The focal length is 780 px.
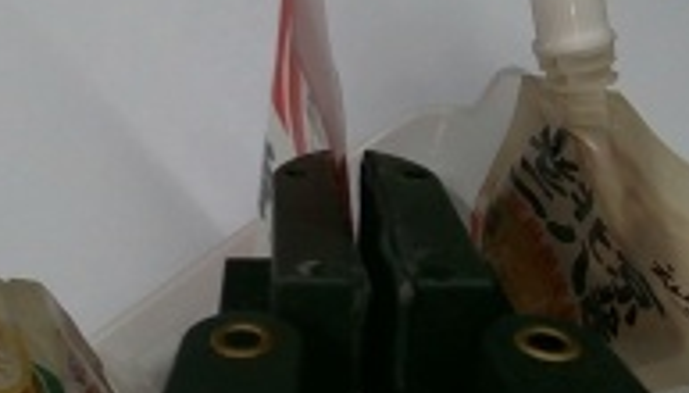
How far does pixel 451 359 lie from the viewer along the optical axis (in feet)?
0.256

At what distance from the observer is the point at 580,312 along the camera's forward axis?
23.8 centimetres

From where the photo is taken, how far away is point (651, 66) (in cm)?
38.4

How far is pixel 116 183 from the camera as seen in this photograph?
348 millimetres

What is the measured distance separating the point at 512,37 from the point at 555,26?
199 millimetres

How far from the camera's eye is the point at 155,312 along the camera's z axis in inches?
12.34

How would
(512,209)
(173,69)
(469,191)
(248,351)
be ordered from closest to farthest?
(248,351) → (512,209) → (469,191) → (173,69)

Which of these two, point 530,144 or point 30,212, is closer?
point 530,144

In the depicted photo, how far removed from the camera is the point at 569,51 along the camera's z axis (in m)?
0.192

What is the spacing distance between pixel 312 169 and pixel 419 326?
42mm

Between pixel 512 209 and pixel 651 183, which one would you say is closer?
pixel 651 183

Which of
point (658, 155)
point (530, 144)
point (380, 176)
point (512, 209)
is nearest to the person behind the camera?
point (380, 176)

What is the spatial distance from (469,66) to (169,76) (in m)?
0.145

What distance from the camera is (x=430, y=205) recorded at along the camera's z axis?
0.094m

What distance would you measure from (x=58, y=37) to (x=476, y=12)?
21.0 centimetres

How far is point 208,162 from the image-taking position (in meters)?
0.354

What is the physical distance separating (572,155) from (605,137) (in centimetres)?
1.9

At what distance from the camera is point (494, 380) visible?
2.71 inches

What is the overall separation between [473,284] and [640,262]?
138mm

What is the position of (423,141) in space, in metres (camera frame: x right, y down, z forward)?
(0.031, -0.023, 0.317)

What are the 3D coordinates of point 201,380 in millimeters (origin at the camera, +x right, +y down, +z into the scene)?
(-12, 15, 65)

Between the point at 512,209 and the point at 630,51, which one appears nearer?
the point at 512,209

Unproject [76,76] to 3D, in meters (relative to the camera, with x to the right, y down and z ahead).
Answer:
(-0.131, -0.059, 0.367)
